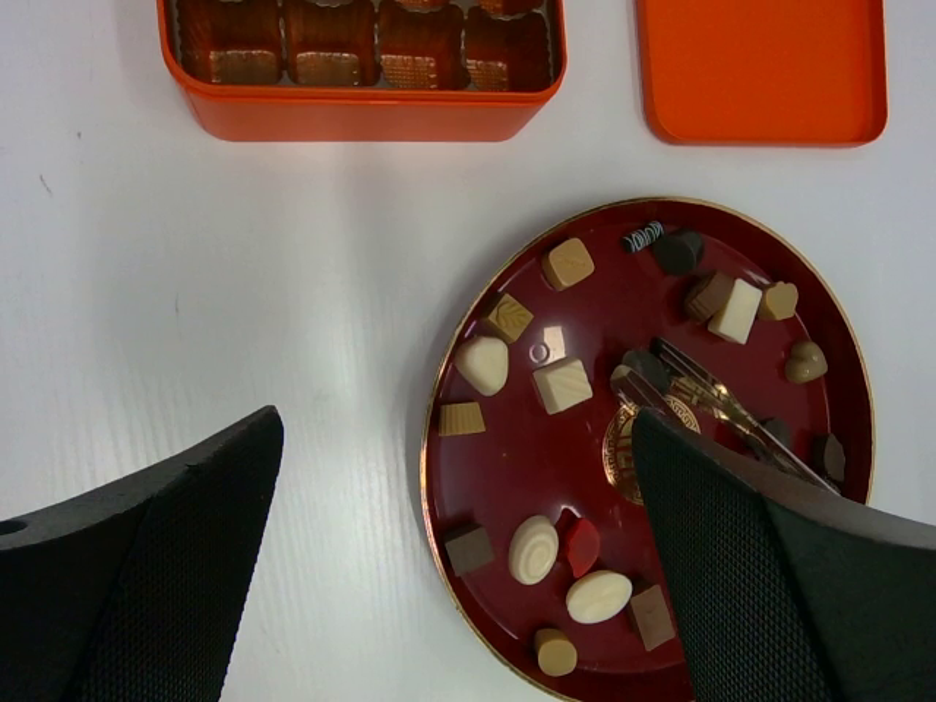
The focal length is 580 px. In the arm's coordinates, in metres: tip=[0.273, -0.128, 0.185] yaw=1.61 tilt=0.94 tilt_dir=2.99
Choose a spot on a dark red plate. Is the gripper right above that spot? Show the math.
Dark red plate: pixel (534, 464)
Spot straight below the gripper: (380, 398)
Error right in the picture ≈ 0.089 m
Error up in the picture ≈ -0.039 m
Picture right, in the arm's axes = (cos(yaw), sin(yaw)) = (cos(1.61), sin(1.61)) = (-0.039, 0.999)
Picture up, in the arm's axes = (-sin(yaw), cos(yaw)) = (-0.999, -0.039)
Move = error right × picture right + error up × picture up = 0.089 × (-0.039, 0.999) + (-0.039) × (-0.999, -0.039) = (0.035, 0.090) m
Goal = tip + move = (0.273, -0.128) + (0.035, 0.090) = (0.308, -0.038) m
Length of the move = √(0.035² + 0.090²) = 0.097 m
Lined up (within 0.02 m)? 0.097 ≥ 0.02, so no
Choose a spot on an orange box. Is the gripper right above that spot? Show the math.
Orange box: pixel (236, 113)
Spot straight below the gripper: (380, 398)
Error right in the picture ≈ -0.072 m
Error up in the picture ≈ 0.132 m
Picture right, in the arm's axes = (cos(yaw), sin(yaw)) = (cos(1.61), sin(1.61)) = (-0.039, 0.999)
Picture up, in the arm's axes = (-sin(yaw), cos(yaw)) = (-0.999, -0.039)
Move = error right × picture right + error up × picture up = -0.072 × (-0.039, 0.999) + 0.132 × (-0.999, -0.039) = (-0.129, -0.077) m
Goal = tip + move = (0.273, -0.128) + (-0.129, -0.077) = (0.144, -0.205) m
Length of the move = √((-0.129)² + (-0.077)²) = 0.150 m
Lined up (within 0.02 m)? 0.150 ≥ 0.02, so no
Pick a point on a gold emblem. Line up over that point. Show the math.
Gold emblem: pixel (616, 449)
Spot straight below the gripper: (380, 398)
Error right in the picture ≈ 0.142 m
Error up in the picture ≈ -0.034 m
Picture right, in the arm's axes = (cos(yaw), sin(yaw)) = (cos(1.61), sin(1.61)) = (-0.039, 0.999)
Picture up, in the arm's axes = (-sin(yaw), cos(yaw)) = (-0.999, -0.039)
Move = error right × picture right + error up × picture up = 0.142 × (-0.039, 0.999) + (-0.034) × (-0.999, -0.039) = (0.028, 0.143) m
Goal = tip + move = (0.273, -0.128) + (0.028, 0.143) = (0.301, 0.015) m
Length of the move = √(0.028² + 0.143²) = 0.146 m
Lined up to begin with (within 0.02 m)? 0.146 ≥ 0.02, so no
